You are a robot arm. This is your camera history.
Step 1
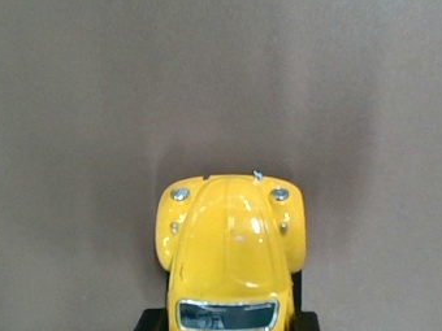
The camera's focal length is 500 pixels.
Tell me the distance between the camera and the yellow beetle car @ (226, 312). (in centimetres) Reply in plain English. I'd estimate 14.7 cm.
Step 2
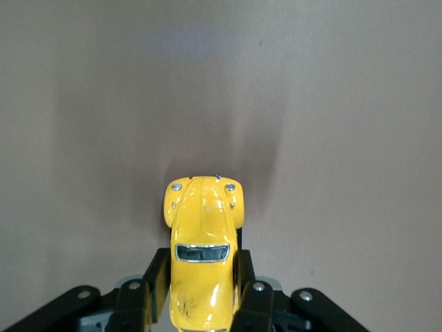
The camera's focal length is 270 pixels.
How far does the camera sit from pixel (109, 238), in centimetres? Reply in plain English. About 17.3 cm from the camera.
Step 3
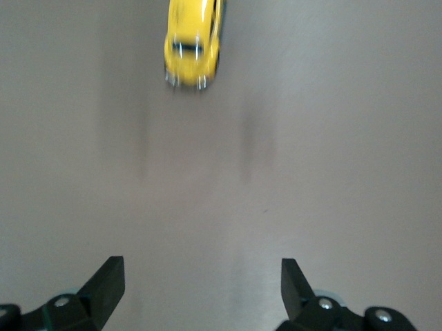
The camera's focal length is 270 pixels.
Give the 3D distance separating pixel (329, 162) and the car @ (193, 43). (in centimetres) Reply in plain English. 15.3 cm or so.
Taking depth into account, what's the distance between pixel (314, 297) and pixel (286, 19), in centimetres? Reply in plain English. Close to 22.1 cm.
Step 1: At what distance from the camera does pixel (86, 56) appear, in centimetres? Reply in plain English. 17.1 cm.
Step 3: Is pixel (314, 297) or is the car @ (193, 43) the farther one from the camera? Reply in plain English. The more distant is the car @ (193, 43).
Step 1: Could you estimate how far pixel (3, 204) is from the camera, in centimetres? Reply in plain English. Around 18.1 cm.
